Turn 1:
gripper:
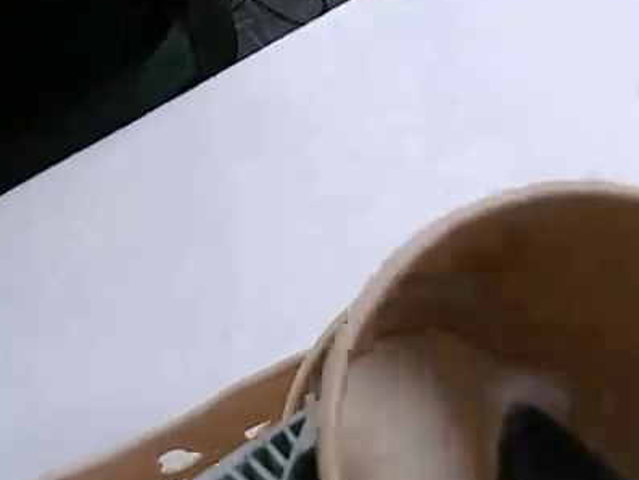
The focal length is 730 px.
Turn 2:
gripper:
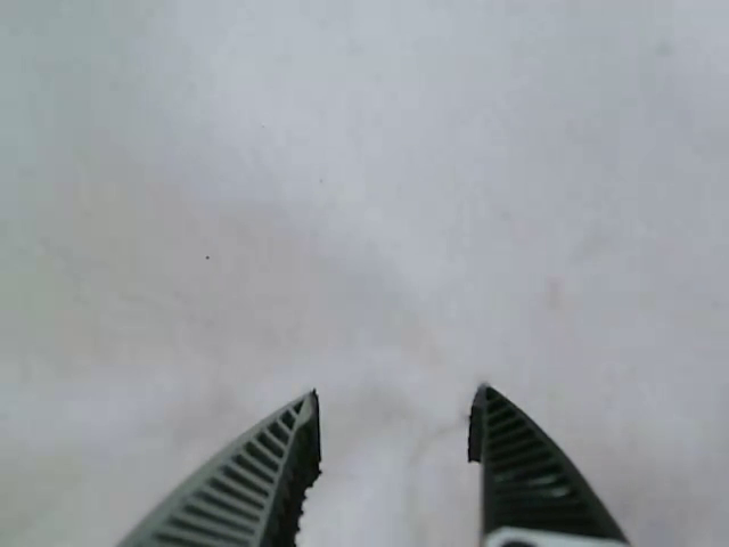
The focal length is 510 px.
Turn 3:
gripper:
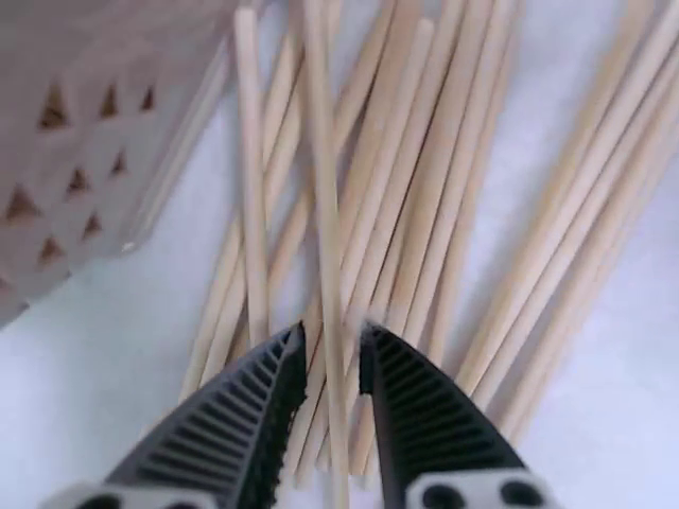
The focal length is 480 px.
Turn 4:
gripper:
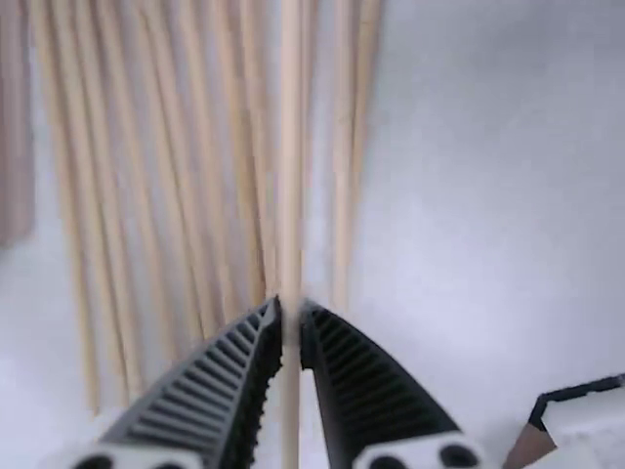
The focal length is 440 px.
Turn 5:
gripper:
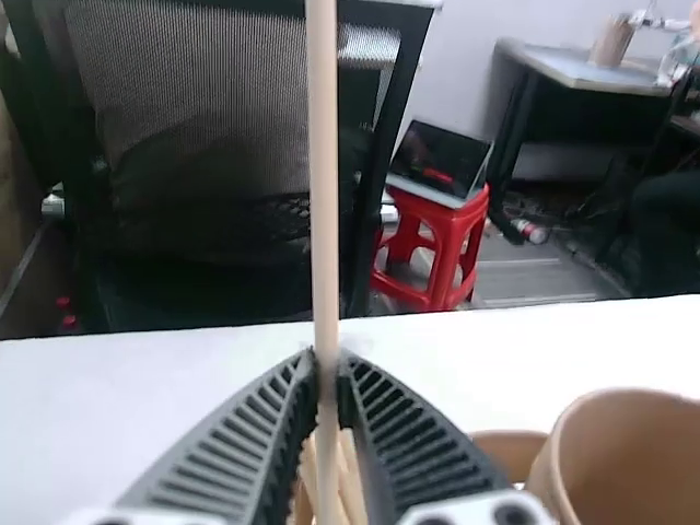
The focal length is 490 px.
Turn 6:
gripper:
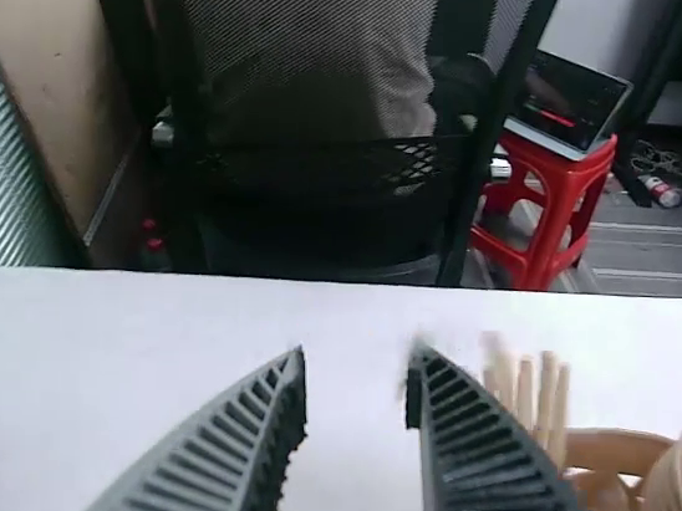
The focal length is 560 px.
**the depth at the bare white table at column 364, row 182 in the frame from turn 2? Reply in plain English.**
About 142 mm.

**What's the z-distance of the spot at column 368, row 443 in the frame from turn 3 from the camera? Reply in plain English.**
Looks like 162 mm.

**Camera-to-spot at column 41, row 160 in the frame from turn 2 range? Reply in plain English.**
Maybe 137 mm.

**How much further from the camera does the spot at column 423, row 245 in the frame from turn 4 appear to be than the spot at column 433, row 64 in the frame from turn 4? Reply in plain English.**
That's about 22 mm.

